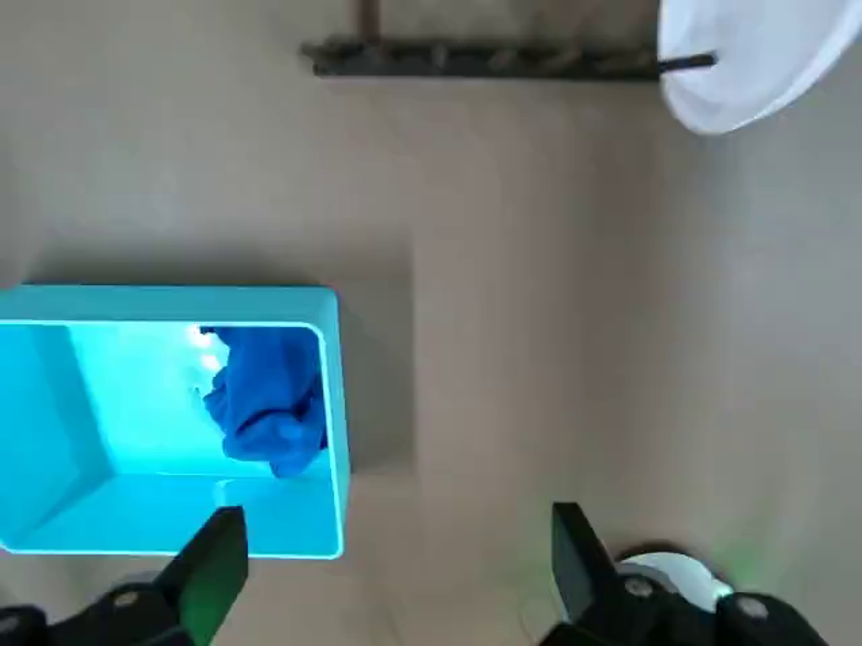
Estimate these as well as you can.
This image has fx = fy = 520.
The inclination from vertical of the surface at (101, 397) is 90°.
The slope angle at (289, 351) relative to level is 40°.
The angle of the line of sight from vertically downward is 24°.
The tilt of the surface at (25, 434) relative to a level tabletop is 81°.
